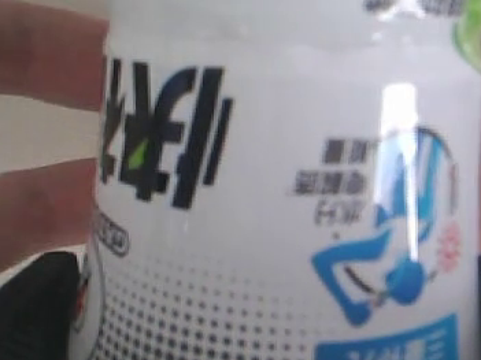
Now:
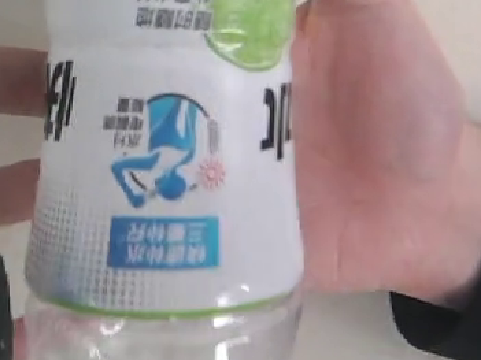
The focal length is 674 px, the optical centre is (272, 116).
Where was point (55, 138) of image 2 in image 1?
moved
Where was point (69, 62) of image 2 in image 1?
moved
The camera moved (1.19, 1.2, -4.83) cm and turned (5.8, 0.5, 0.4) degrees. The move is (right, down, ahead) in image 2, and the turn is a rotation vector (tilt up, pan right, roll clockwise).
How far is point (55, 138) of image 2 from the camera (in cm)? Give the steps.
Same point in image 1: it moved, so can't triangulate
Depth ~ 11.6 cm
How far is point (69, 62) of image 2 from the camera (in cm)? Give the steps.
Same point in image 1: it moved, so can't triangulate
Depth ~ 11.4 cm
